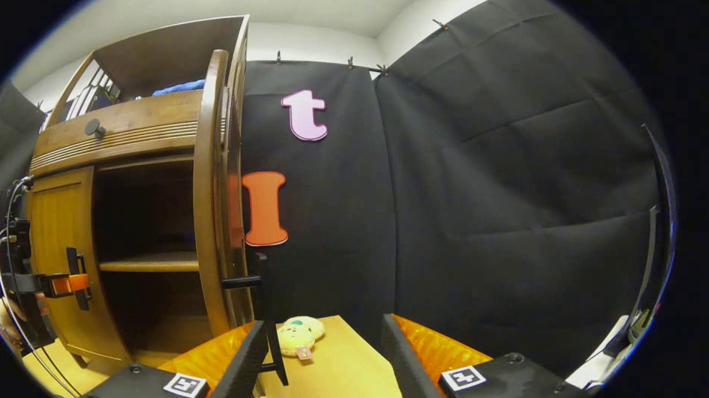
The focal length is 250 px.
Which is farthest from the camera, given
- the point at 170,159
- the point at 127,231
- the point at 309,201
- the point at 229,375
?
the point at 309,201

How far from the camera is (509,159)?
2.272 feet

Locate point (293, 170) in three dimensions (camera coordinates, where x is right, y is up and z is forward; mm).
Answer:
(-255, 140, 985)

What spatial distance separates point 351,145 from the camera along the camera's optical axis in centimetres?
109.6

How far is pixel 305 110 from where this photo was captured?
3.415 feet

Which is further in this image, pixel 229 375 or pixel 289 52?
pixel 289 52

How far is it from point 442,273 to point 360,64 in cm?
137.4

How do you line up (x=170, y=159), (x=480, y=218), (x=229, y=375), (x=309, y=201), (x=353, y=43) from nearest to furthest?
(x=229, y=375), (x=170, y=159), (x=480, y=218), (x=309, y=201), (x=353, y=43)

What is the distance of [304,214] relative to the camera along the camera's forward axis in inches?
38.49

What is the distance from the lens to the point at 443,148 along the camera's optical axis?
937mm

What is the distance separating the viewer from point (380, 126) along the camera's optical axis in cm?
117.1

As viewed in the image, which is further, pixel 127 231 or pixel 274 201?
pixel 274 201

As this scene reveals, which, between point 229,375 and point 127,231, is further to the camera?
point 127,231

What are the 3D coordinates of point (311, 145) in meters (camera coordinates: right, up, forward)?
(-0.184, 0.272, 1.029)

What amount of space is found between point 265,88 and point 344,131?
453 mm

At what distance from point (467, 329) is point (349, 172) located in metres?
0.904

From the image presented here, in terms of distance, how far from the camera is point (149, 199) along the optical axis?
56.5 centimetres

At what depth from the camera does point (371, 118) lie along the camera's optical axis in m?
1.165

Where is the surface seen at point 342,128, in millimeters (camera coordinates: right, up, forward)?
(-48, 382, 1096)

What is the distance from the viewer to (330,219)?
1.010m

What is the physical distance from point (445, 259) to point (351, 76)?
3.776ft

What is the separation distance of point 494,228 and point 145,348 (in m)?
1.171

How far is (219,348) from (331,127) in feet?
3.608
